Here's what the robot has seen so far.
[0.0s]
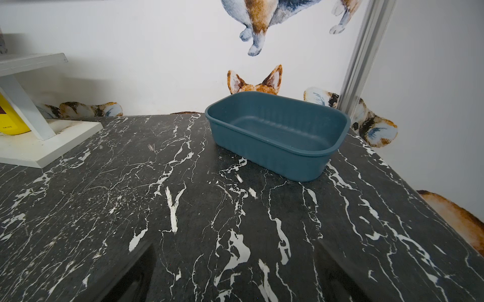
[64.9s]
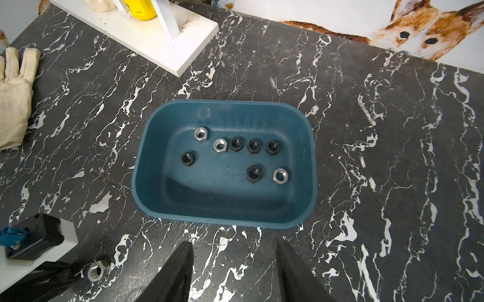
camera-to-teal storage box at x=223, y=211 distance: 27.0 centimetres
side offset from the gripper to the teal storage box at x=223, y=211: 2.0 centimetres to the left
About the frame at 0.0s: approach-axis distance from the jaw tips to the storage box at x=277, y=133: 29.8 centimetres
